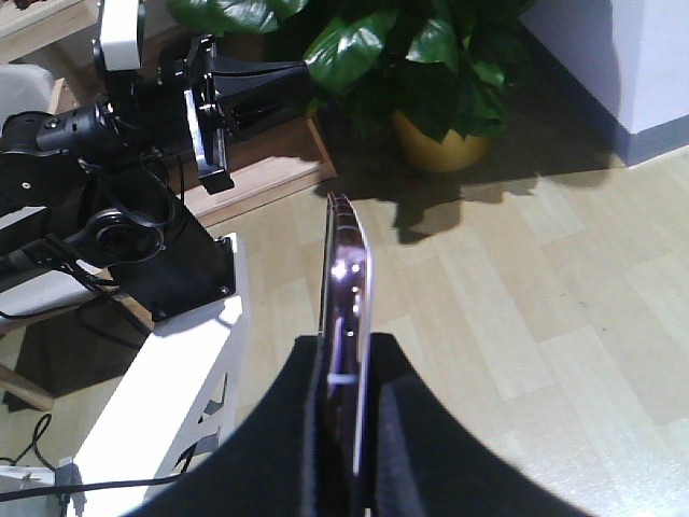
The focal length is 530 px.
How far from the camera would you say the spot at pixel [336, 173] is? A rough figure will do. Reply in plain English.
Answer: The spot at pixel [336, 173] sits about 70 in away.
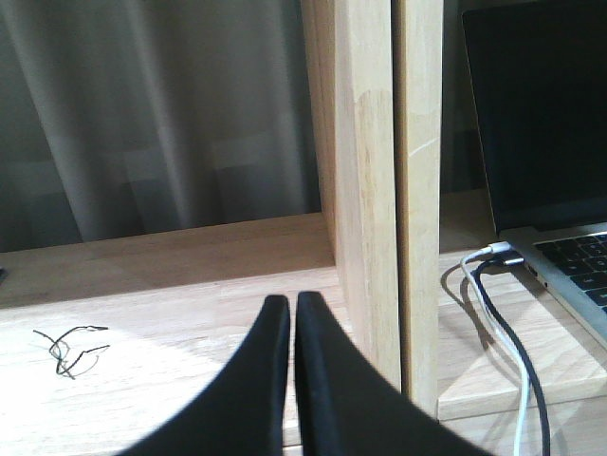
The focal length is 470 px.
How far from the camera would you say the spot at pixel [524, 155] is? A rough figure will do. Reply in plain English.
Answer: The spot at pixel [524, 155] sits about 18 in away.
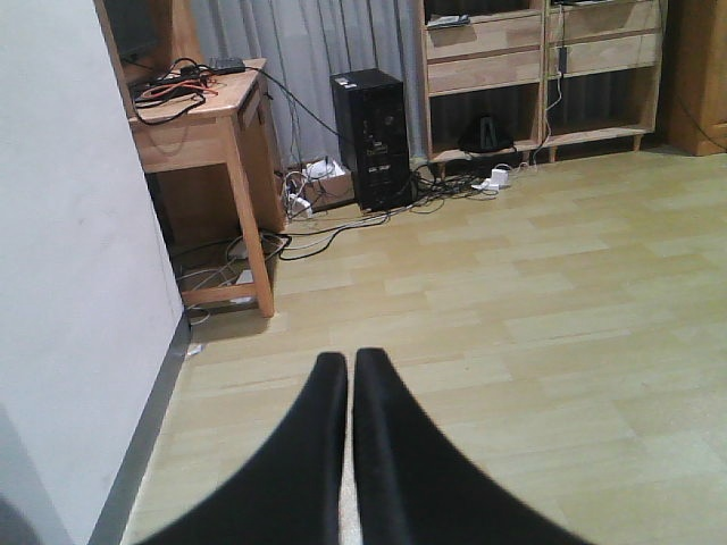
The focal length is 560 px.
How far from the camera would you say the spot at pixel [554, 21] is? A rough figure will do. Reply in plain English.
Answer: The spot at pixel [554, 21] sits about 105 in away.
